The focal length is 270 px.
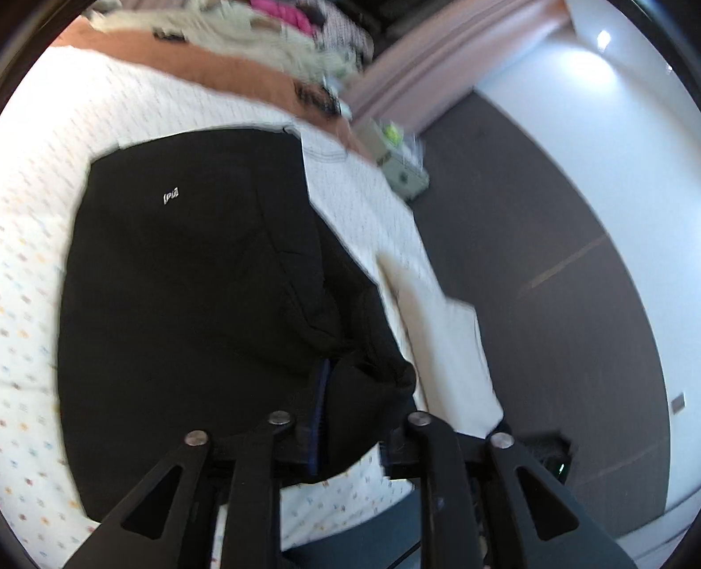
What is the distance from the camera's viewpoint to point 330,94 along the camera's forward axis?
68.6 centimetres

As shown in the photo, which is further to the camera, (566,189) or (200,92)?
(566,189)

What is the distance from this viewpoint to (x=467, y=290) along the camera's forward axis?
4.400 ft

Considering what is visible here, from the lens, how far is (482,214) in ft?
4.299

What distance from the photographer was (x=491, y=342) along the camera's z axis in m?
1.223

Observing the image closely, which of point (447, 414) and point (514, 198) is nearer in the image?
point (447, 414)

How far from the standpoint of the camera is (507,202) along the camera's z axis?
3.991ft

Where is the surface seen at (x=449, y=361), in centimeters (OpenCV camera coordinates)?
(17.5, 13.5, 44.6)

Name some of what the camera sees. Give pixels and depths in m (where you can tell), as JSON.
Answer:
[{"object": "flower-dotted white bedspread", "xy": [27, 245]}, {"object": "small white box", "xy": [401, 168], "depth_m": 1.384}, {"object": "dark floor", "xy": [528, 272], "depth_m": 1.122}, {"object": "orange-brown blanket", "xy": [226, 73]}, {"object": "large black garment", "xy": [196, 280]}]

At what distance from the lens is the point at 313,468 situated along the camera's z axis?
0.061 metres

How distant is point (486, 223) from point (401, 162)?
55.9 centimetres

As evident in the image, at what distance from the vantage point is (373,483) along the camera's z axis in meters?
0.261

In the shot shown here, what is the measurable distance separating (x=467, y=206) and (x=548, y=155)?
0.589 metres

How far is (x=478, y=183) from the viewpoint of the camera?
133.2 cm

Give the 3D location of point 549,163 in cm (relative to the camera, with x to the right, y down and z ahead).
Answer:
(105.2, -65.7, 104.8)

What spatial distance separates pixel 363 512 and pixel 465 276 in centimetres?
130.6

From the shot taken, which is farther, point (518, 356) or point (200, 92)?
point (518, 356)

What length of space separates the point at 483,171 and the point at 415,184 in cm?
41.8
